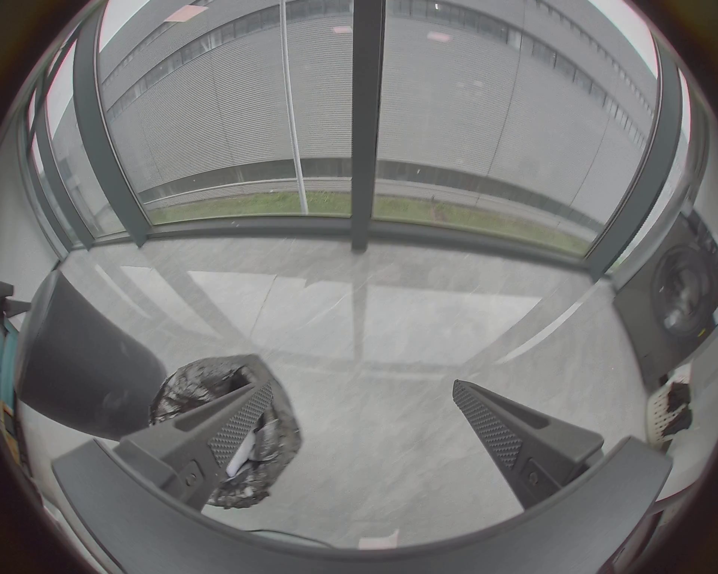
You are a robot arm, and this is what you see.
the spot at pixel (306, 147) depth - 59.5 centimeters
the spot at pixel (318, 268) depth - 73.8 centimeters
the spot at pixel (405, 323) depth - 60.1 centimeters
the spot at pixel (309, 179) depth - 69.8 centimeters
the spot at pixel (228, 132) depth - 52.3 centimeters
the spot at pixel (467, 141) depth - 51.4 centimeters
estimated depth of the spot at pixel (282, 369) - 49.4 centimeters
